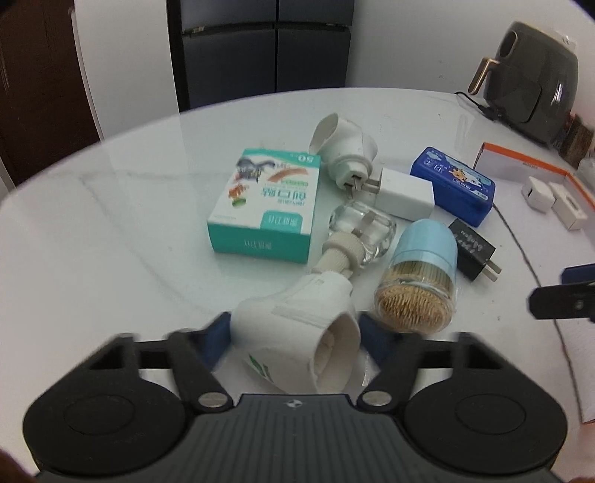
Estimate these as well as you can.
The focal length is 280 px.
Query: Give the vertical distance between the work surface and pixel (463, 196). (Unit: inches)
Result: about 1.0 inches
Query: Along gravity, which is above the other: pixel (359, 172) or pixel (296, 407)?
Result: pixel (296, 407)
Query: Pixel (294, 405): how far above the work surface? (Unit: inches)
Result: about 3.5 inches
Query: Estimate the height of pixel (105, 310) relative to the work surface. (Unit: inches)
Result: about 0.0 inches
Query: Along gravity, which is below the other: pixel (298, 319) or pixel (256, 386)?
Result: pixel (256, 386)
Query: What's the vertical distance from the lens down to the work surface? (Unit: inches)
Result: about 6.2 inches
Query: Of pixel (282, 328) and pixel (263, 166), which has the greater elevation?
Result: pixel (282, 328)
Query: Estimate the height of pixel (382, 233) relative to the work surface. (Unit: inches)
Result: about 1.0 inches
